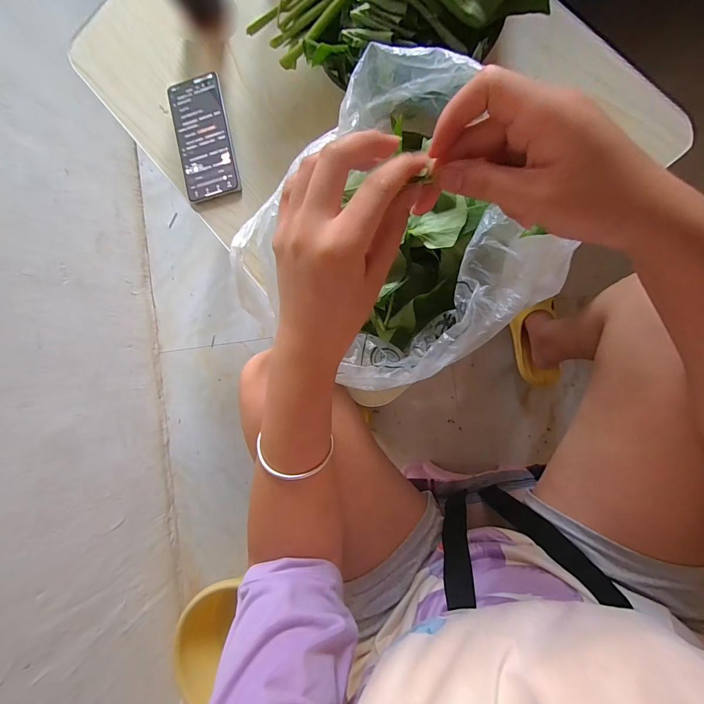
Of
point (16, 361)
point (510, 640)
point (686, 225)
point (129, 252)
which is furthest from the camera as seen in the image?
point (129, 252)

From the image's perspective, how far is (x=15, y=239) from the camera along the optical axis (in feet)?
2.173

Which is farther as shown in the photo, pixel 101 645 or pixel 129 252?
pixel 129 252

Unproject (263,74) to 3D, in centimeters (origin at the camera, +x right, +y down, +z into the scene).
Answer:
(-11.6, -36.6, 45.5)

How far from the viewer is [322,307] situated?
0.684 feet

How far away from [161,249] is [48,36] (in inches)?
19.13

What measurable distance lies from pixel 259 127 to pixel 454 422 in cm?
69.6

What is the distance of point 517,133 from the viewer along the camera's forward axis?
17.5 centimetres

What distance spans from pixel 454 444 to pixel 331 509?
0.557 metres

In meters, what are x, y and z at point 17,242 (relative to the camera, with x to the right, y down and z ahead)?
(-0.643, -0.211, 0.665)

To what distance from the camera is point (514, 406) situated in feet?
2.641

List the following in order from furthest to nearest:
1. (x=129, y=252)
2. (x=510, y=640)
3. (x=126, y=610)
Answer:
(x=129, y=252)
(x=126, y=610)
(x=510, y=640)

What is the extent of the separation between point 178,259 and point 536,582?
1.008m

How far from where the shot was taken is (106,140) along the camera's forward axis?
88.7cm

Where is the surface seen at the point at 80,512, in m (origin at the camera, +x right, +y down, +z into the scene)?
(-0.530, 0.314, 0.675)

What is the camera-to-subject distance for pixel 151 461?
86.4cm

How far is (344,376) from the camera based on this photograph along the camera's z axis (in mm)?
310

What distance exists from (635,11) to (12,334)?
1.377 m

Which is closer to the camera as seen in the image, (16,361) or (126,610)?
(16,361)

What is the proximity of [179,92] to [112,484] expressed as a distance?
0.755 metres

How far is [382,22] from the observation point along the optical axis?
0.331 meters

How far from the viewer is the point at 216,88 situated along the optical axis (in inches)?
17.97

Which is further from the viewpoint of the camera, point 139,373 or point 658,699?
point 139,373
